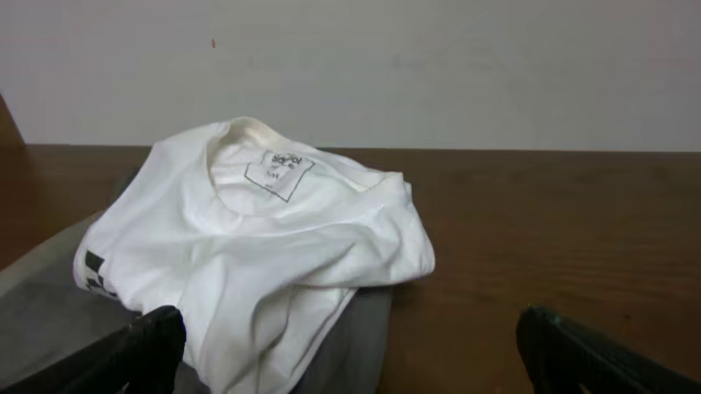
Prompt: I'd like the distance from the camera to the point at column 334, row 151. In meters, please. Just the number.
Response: 0.608

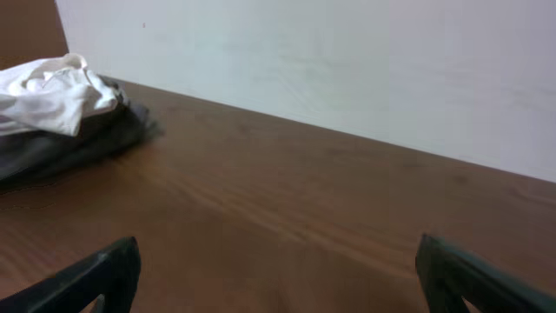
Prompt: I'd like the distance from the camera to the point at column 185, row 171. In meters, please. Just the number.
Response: 0.444

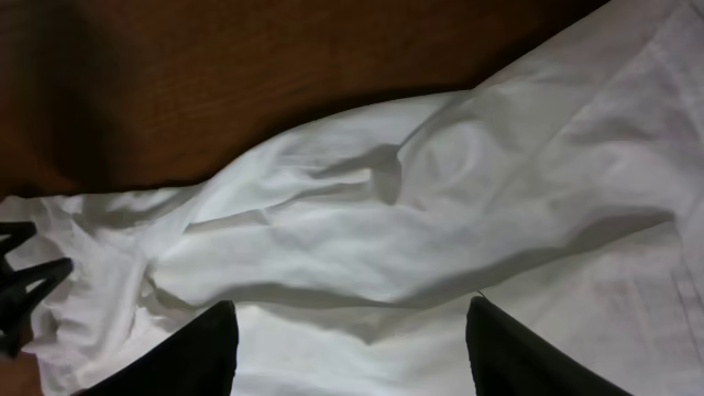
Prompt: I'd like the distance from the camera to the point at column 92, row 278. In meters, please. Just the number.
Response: 0.363

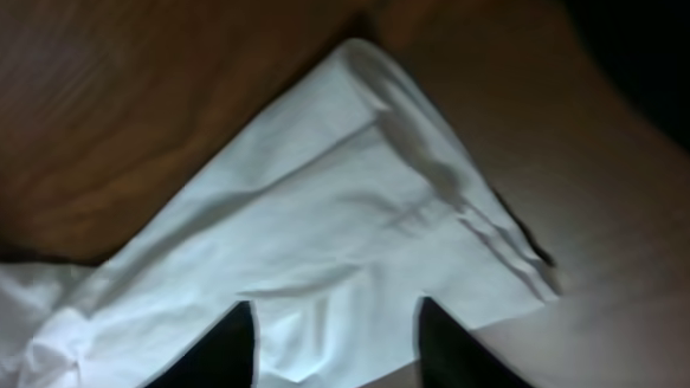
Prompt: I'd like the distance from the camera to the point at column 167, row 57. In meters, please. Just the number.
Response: 0.218

